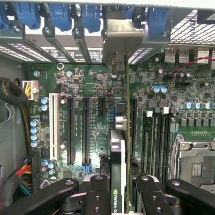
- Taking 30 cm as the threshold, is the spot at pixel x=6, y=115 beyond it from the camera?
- no
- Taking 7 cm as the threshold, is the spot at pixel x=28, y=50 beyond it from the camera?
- yes
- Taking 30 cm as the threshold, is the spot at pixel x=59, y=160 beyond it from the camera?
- no
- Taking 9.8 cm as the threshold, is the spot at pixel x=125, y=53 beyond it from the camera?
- yes
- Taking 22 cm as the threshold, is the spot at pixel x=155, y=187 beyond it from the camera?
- no
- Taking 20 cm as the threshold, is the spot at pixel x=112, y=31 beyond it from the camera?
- no
